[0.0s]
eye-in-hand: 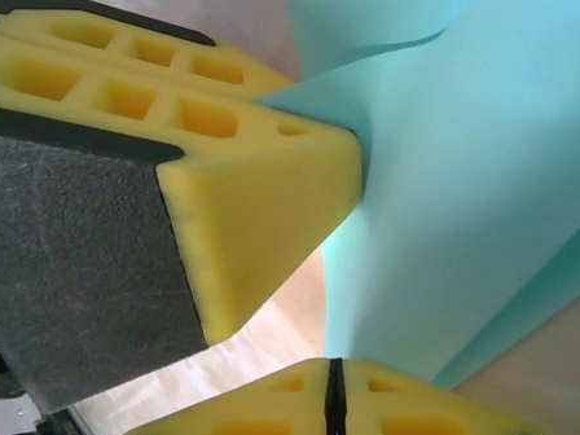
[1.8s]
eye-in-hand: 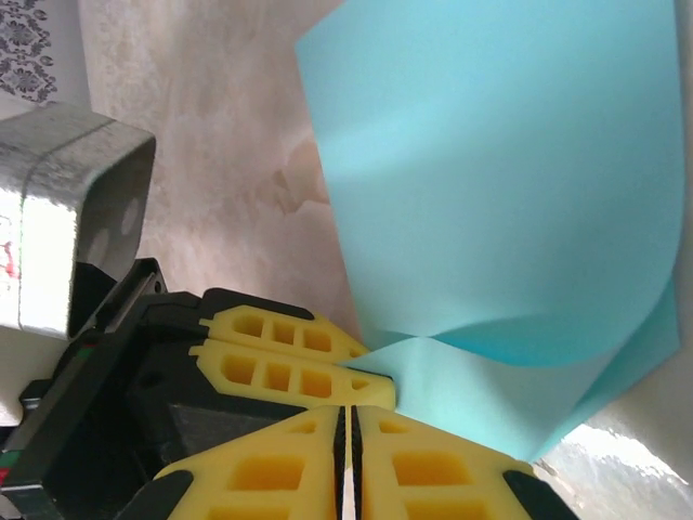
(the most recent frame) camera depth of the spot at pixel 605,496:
95 mm
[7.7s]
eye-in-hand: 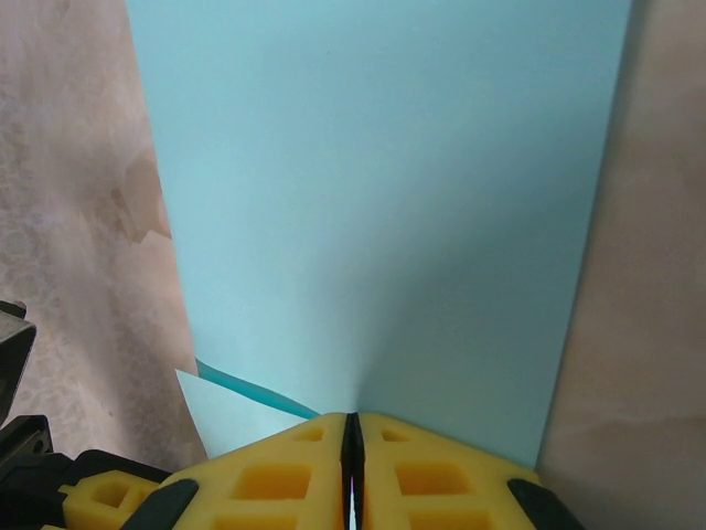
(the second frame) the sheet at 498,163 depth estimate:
107 mm
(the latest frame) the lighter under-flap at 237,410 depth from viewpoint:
131 mm
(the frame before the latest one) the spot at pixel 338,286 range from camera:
167 mm
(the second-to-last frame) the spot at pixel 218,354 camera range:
125 mm
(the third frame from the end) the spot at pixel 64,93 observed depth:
81 mm
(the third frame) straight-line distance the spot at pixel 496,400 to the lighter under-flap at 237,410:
86 mm
